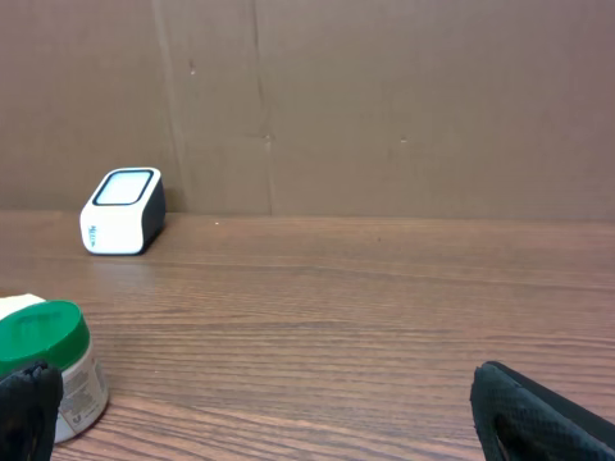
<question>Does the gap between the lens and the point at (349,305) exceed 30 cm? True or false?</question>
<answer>true</answer>
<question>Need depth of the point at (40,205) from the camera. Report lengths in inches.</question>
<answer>Maybe 29.5 in.</answer>
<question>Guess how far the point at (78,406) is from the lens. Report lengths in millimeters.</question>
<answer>Maybe 285 mm.</answer>
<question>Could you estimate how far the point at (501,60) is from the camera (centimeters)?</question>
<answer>I'd say 51.7 cm.</answer>
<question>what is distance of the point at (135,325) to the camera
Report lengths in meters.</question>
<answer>Looks like 0.412 m.</answer>
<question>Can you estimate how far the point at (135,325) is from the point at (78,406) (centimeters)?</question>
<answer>Best guess: 13.0 cm.</answer>
